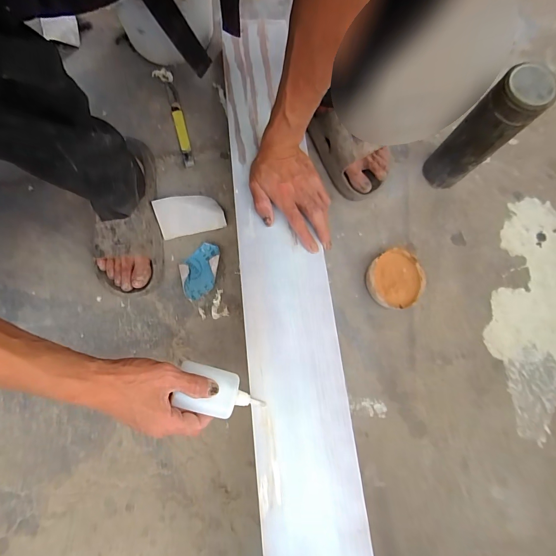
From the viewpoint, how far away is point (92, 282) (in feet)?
1.792

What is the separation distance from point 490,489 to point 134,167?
73.5 centimetres

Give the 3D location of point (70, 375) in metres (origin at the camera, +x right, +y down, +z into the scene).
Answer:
(-0.185, 0.087, 0.281)

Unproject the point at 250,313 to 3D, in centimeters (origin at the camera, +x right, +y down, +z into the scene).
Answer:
(-3.7, 4.7, 42.6)

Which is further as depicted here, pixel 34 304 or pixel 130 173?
pixel 34 304

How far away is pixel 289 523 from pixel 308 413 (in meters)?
0.115

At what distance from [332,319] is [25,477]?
0.532 m

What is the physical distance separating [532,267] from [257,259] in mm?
503

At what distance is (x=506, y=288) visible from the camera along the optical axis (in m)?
0.585

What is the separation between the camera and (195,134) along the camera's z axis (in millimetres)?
606

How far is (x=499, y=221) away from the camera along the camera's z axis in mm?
615

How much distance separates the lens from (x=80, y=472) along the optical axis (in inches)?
19.26

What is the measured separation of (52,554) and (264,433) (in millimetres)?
402

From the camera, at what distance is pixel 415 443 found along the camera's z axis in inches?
20.68

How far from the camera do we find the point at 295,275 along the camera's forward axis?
1.477 feet

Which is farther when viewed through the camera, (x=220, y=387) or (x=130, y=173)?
(x=130, y=173)

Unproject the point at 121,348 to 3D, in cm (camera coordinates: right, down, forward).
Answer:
(-26.0, 11.7, 52.9)

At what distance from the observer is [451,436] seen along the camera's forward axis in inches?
21.00

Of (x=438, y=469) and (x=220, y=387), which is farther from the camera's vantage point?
(x=438, y=469)

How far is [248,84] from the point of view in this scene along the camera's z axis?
1.813 ft

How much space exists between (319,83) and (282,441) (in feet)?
1.341

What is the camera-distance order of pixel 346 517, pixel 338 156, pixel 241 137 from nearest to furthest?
pixel 346 517
pixel 241 137
pixel 338 156

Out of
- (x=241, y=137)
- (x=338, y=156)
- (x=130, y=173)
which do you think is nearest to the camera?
(x=130, y=173)
